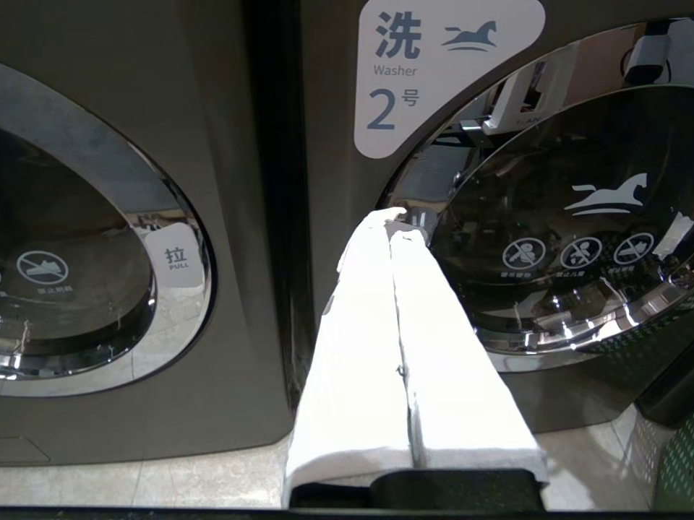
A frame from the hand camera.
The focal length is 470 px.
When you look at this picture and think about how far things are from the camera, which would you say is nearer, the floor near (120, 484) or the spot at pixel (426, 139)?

It's the spot at pixel (426, 139).

